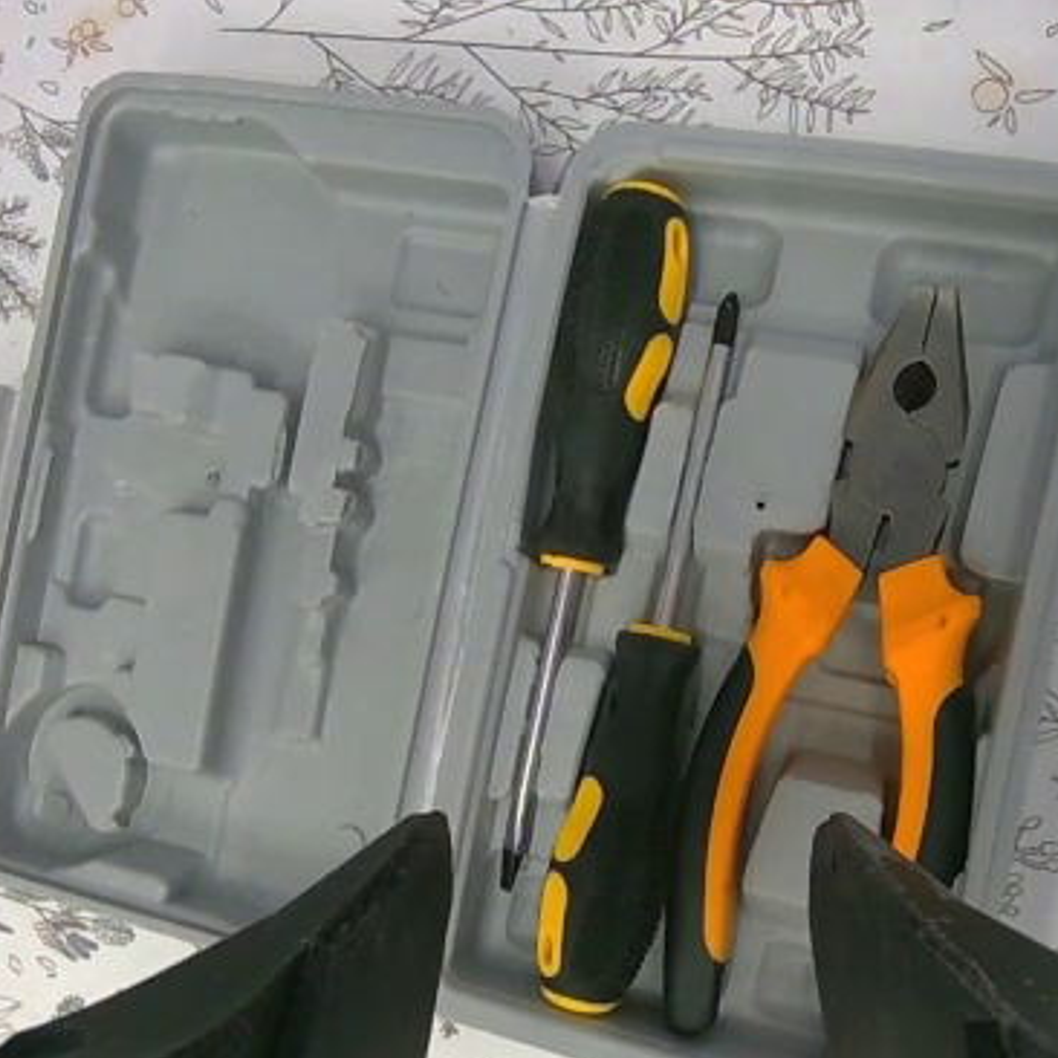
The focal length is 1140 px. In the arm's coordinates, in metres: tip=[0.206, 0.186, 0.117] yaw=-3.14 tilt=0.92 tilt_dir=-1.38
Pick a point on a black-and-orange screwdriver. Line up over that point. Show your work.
Black-and-orange screwdriver: at (631, 267)
Where the gripper would land: (735, 800)
Error right in the image ≈ -0.021 m
Error up in the image ≈ 0.113 m
Image right, in the arm's axes = (cos(yaw), sin(yaw)) = (cos(-3.14), sin(-3.14)) = (-1.000, -0.002)
Image up, in the arm's axes = (-sin(yaw), cos(yaw)) = (0.002, -1.000)
Move = error right * image right + error up * image up = -0.021 * (-1.000, -0.002) + 0.113 * (0.002, -1.000) = (0.021, -0.113) m
Target = tip + move = (0.206, 0.186) + (0.021, -0.113) = (0.227, 0.073) m
Distance to move = sqrt(0.021^2 + (-0.113)^2) = 0.115 m
Lined up before the move (within 0.02 m)? 0.115 >= 0.02, so no
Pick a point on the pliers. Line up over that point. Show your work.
Pliers: at (894, 507)
Where the gripper would land: (735, 800)
Error right in the image ≈ 0.033 m
Error up in the image ≈ 0.060 m
Image right, in the arm's axes = (cos(yaw), sin(yaw)) = (cos(-3.14), sin(-3.14)) = (-1.000, -0.002)
Image up, in the arm's axes = (-sin(yaw), cos(yaw)) = (0.002, -1.000)
Move = error right * image right + error up * image up = 0.033 * (-1.000, -0.002) + 0.060 * (0.002, -1.000) = (-0.033, -0.060) m
Target = tip + move = (0.206, 0.186) + (-0.033, -0.060) = (0.173, 0.126) m
Distance to move = sqrt((-0.033)^2 + (-0.060)^2) = 0.068 m
Lined up before the move (within 0.02 m)? 0.068 >= 0.02, so no
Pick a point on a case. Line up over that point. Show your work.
Case: at (247, 484)
Where the gripper would land: (735, 800)
Error right in the image ≈ -0.119 m
Error up in the image ≈ 0.074 m
Image right, in the arm's axes = (cos(yaw), sin(yaw)) = (cos(-3.14), sin(-3.14)) = (-1.000, -0.002)
Image up, in the arm's axes = (-sin(yaw), cos(yaw)) = (0.002, -1.000)
Move = error right * image right + error up * image up = -0.119 * (-1.000, -0.002) + 0.074 * (0.002, -1.000) = (0.119, -0.074) m
Target = tip + move = (0.206, 0.186) + (0.119, -0.074) = (0.325, 0.112) m
Distance to move = sqrt(0.119^2 + (-0.074)^2) = 0.140 m
Lined up before the move (within 0.02 m)? 0.140 >= 0.02, so no
